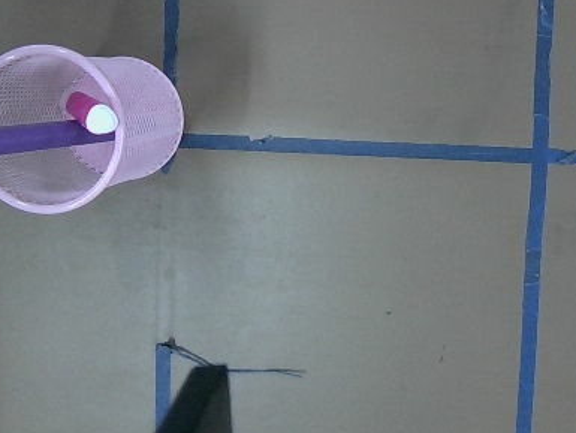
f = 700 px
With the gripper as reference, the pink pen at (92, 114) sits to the left.
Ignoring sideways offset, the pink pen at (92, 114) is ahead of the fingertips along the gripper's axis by 0.200 m.
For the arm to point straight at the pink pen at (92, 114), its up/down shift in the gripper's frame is 0.042 m up.
